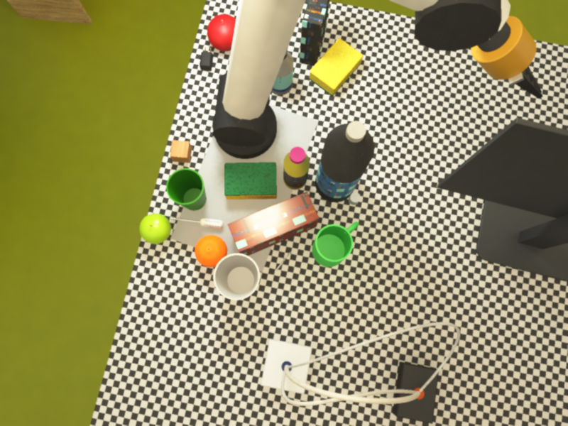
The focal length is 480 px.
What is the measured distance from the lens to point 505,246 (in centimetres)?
102.5

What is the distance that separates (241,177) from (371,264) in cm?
33.4

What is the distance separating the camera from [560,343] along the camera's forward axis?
99.3cm

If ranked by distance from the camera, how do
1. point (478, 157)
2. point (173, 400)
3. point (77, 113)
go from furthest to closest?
point (77, 113) → point (173, 400) → point (478, 157)

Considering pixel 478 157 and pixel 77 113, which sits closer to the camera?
pixel 478 157

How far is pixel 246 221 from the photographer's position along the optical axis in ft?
3.105

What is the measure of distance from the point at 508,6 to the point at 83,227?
1661 millimetres

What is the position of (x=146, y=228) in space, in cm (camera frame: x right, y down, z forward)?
(-28.0, 3.3, 97.9)

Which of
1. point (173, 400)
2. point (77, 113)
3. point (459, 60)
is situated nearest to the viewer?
point (173, 400)

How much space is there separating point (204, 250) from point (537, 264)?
27.52 inches

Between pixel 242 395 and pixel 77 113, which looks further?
pixel 77 113

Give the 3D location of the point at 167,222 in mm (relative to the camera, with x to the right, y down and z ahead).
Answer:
(-242, 20, 1000)

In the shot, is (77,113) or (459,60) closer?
(459,60)

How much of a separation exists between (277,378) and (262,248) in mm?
261

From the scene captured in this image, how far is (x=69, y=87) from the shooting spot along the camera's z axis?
198.9cm

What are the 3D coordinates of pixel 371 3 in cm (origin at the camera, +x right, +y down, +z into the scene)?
(37.9, -90.4, 207.9)

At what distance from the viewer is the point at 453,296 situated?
3.321 ft

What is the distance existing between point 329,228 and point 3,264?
146.3cm

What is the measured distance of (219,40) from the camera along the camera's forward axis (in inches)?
42.08

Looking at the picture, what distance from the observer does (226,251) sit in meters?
0.993

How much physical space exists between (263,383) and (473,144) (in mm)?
692

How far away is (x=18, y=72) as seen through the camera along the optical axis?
200.2cm

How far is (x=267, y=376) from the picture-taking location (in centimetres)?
94.9
